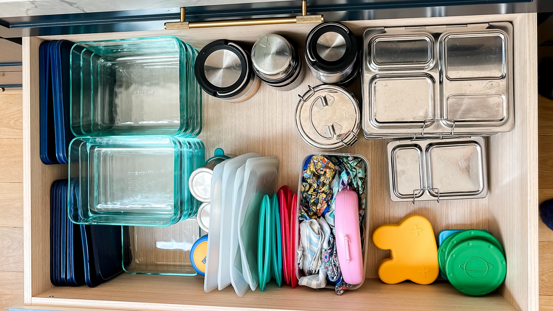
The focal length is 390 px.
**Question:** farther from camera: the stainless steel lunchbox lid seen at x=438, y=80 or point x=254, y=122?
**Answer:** Point x=254, y=122.

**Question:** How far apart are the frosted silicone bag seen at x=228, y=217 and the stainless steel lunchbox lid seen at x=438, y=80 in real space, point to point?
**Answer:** 414 millimeters.

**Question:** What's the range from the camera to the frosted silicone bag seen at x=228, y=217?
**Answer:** 645 millimeters.

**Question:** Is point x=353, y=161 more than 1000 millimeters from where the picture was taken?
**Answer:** No.

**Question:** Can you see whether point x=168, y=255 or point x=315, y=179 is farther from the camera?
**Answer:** Point x=168, y=255.

